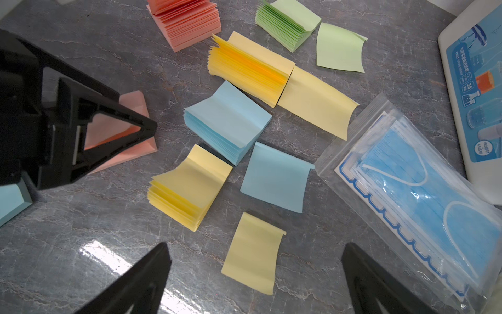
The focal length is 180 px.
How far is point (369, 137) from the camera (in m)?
0.250
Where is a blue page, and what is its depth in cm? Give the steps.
Location: (276, 175)
Opposite edges: (248, 167), (305, 187)
Apparent size = sqrt((305 - 248)^2 + (187 - 167)^2) = 60 px
True size: about 7.7 cm
Depth = focal length * true size / apparent size = 180 * 7.7 / 60 = 23.1 cm
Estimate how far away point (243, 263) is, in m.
0.186
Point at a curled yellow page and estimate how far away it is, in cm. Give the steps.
Location: (251, 256)
Opposite edges: (230, 244), (276, 261)
Apparent size = sqrt((276 - 230)^2 + (261 - 244)^2) = 49 px
True size: about 5.3 cm
Depth = focal length * true size / apparent size = 180 * 5.3 / 49 = 19.5 cm
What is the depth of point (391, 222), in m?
0.220
